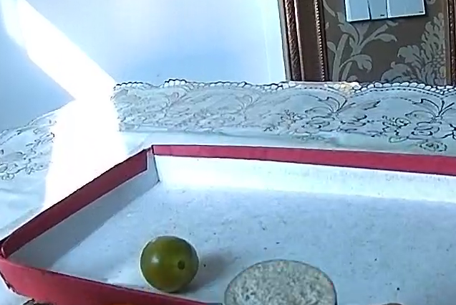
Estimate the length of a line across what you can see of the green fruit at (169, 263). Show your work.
Real span ≈ 3.4 cm
Edges: (142, 250), (194, 276)
Span in pixels = sqrt((194 - 142)^2 + (276 - 250)^2) = 58 px
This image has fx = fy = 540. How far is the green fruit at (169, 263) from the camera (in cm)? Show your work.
Depth = focal length * real span / span in pixels = 540 * 3.4 / 58 = 31.7 cm
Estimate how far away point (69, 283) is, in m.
0.274
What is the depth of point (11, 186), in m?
0.502
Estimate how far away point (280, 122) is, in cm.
59.6
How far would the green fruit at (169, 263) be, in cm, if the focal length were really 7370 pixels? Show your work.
Depth = focal length * real span / span in pixels = 7370 * 3.4 / 58 = 432.0 cm
